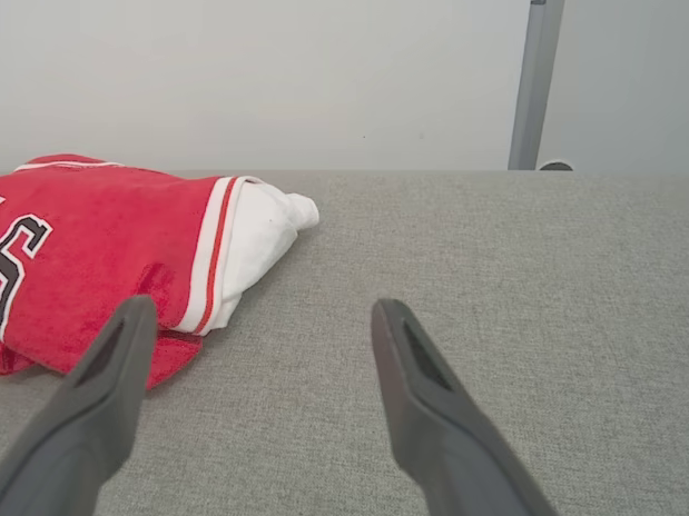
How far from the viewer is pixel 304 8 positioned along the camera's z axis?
0.570 metres

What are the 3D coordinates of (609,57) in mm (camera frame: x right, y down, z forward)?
(283, -218, 626)

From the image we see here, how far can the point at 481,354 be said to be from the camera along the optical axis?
27.3cm

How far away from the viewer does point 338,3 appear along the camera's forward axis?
1.858ft

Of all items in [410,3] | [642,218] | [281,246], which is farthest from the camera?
[410,3]

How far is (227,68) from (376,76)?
0.557ft

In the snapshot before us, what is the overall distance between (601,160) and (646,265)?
0.400 m

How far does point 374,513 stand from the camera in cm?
21.2

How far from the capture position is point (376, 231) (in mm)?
362

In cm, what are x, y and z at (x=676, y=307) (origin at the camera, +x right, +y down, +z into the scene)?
(16.7, 2.4, 31.0)

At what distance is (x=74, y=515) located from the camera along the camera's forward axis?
69 mm

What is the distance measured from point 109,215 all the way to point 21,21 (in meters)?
0.497

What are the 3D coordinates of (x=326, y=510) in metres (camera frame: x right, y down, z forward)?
(-0.008, 0.093, 0.212)

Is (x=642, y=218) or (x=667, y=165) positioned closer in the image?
(x=642, y=218)

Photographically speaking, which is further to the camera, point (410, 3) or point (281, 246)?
point (410, 3)

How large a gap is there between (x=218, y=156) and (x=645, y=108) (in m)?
0.493

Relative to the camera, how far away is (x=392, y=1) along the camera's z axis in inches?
22.19

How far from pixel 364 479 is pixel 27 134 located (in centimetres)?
66.8

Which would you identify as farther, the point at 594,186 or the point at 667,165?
the point at 667,165

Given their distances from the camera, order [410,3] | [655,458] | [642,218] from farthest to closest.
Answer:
[410,3]
[642,218]
[655,458]

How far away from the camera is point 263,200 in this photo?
296mm

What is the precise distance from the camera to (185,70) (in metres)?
0.613

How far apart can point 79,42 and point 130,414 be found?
0.649 metres
